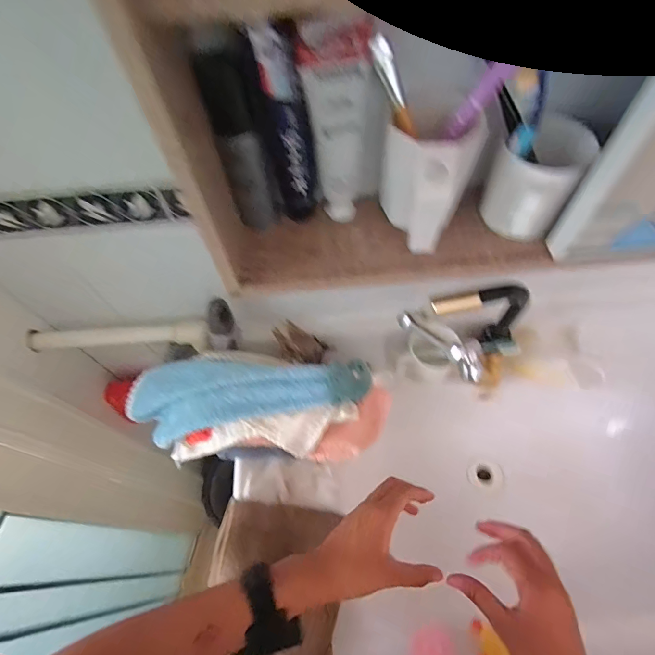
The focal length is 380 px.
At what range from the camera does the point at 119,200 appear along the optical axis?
15.90 inches

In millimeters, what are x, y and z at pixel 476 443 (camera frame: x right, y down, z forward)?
(257, 200, 658)

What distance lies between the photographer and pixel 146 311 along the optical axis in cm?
72.9

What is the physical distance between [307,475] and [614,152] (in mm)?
503

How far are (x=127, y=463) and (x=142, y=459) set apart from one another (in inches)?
1.35

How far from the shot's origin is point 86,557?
0.691 m

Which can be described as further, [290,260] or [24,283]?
[24,283]

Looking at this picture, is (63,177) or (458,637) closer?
(458,637)

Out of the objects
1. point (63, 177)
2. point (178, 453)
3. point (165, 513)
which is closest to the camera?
point (178, 453)

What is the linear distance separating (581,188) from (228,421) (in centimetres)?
45.4

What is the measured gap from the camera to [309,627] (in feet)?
1.476

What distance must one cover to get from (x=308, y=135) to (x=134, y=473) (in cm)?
79.4

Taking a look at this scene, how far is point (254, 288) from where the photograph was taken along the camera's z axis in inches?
14.21

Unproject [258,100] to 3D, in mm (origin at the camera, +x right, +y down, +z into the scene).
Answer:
(-59, -192, 322)

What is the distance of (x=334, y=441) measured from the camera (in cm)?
53.5

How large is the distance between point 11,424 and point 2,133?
431 millimetres

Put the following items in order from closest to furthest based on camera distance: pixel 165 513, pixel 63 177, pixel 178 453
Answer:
1. pixel 178 453
2. pixel 63 177
3. pixel 165 513

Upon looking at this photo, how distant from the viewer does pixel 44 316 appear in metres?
0.601

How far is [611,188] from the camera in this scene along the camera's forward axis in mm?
286

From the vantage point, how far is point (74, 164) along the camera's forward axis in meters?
0.592

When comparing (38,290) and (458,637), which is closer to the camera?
(458,637)

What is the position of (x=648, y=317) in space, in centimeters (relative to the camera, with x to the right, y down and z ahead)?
(54.9, -1.7, 65.5)

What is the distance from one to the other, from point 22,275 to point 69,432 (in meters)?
0.307
